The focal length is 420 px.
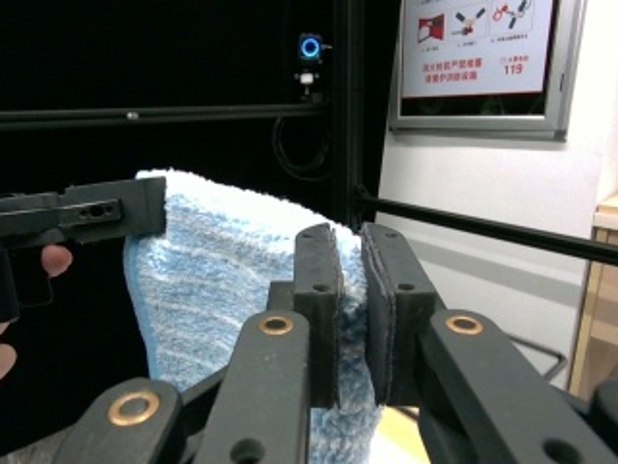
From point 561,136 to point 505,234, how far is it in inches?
14.80

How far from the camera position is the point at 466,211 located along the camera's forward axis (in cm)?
145.5

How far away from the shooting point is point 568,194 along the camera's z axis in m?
1.207

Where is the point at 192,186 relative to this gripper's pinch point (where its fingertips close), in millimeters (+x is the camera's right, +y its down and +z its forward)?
(-59, -26, 68)

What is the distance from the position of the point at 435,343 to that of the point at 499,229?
3.688 feet

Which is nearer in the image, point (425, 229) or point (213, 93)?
point (213, 93)

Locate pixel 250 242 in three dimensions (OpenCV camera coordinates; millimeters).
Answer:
(-19, 4, 139)

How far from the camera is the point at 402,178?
1.629m

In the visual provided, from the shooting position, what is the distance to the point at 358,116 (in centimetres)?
140.9

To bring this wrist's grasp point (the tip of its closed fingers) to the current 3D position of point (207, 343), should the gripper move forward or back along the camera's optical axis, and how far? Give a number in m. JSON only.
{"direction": "forward", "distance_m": 0.059}

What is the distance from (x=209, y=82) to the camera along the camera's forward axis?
1.204 m

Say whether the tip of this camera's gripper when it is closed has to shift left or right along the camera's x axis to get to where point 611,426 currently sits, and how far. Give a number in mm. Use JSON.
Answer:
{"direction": "right", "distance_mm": 27}

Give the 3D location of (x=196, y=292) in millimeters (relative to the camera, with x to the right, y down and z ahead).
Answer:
(-46, 25, 171)

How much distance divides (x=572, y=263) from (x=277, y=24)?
3.796 feet

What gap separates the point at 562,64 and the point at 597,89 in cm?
11.3

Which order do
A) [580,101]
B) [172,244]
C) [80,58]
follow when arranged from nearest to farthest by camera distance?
1. [172,244]
2. [80,58]
3. [580,101]

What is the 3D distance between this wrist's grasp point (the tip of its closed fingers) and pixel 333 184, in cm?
139.2

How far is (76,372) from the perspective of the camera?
4.121ft

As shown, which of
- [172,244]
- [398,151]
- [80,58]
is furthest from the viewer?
[398,151]

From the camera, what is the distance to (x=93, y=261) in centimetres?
118.5

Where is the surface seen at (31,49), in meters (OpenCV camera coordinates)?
(-0.609, -0.401, 0.916)

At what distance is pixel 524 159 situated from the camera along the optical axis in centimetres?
128.1

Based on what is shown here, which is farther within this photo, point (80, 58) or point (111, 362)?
point (111, 362)

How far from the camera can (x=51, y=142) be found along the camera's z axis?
3.313ft

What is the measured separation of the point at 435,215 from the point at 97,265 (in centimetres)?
98.7

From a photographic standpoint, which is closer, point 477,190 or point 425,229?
point 477,190

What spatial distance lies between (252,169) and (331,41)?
0.499 meters
